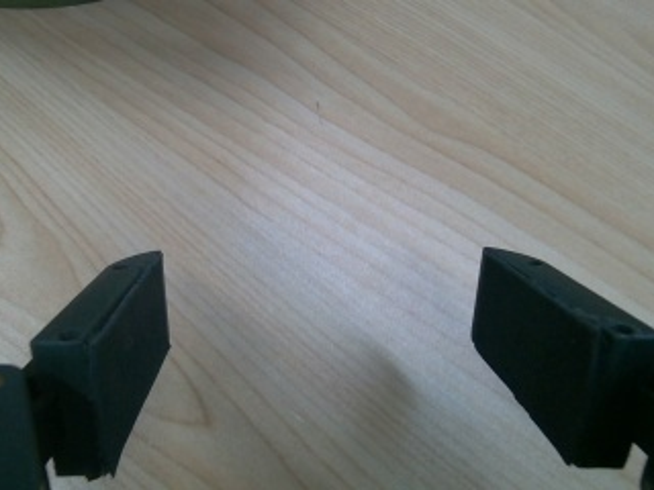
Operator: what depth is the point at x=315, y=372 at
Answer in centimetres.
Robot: It's roughly 11.9 centimetres from the lens.
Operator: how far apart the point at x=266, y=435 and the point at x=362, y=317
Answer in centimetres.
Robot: ~4.1 centimetres
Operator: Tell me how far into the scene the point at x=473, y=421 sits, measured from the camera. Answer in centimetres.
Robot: 12.3 centimetres from the camera.
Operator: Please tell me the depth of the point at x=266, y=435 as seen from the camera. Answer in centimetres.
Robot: 11.0 centimetres, roughly.
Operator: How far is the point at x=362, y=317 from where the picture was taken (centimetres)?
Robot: The camera is 12.9 centimetres from the point at x=362, y=317.
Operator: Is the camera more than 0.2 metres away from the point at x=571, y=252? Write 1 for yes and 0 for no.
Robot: 0
